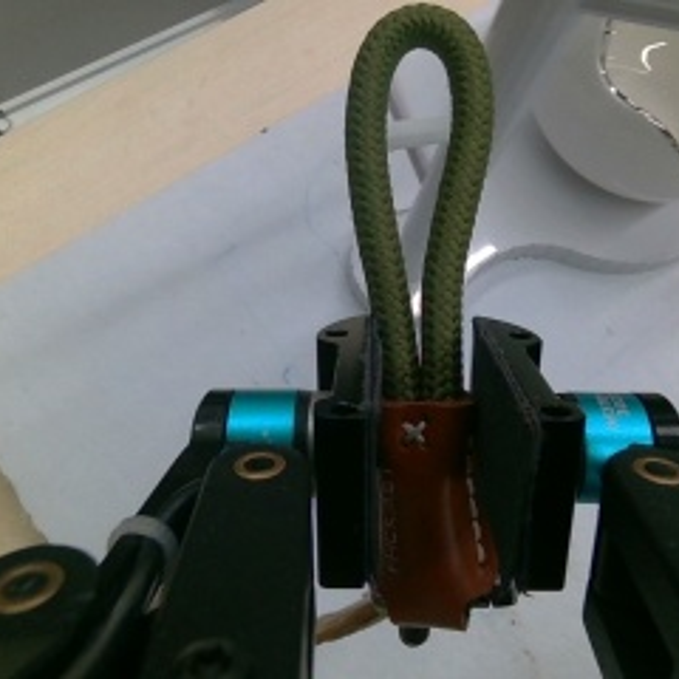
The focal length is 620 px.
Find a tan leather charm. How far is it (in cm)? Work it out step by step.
Position in the image: (437, 558)
Endpoints: (433, 625), (442, 402)
Size in pixels = sqrt((442 - 433)**2 + (625 - 402)**2) = 223 px
True size ~ 3.1 cm
Distance from the camera = focal length * true size / size in pixels = 620 * 3.1 / 223 = 8.6 cm
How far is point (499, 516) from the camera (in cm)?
8.1
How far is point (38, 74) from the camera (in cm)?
102.2
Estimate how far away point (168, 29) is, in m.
1.08
